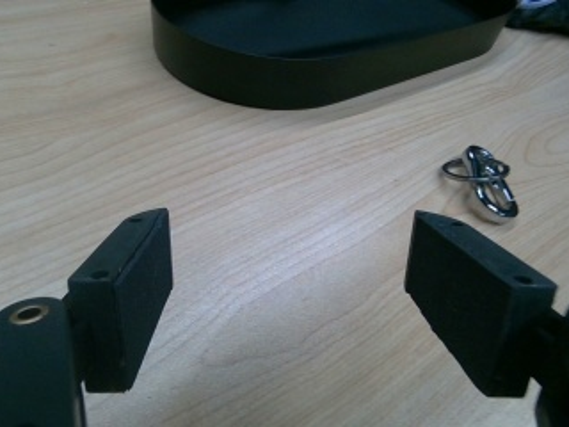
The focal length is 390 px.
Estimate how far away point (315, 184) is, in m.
0.185
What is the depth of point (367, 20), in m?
0.312
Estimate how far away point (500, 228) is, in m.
0.178
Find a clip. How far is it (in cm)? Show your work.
Pixel: (496, 209)
Endpoints: (463, 154), (515, 215)
Apparent size = √((515 − 463)² + (215 − 154)²) = 80 px
Physical size ≈ 3.9 cm
Distance = focal length × physical size ÷ apparent size = 390 × 3.9 ÷ 80 = 19.0 cm
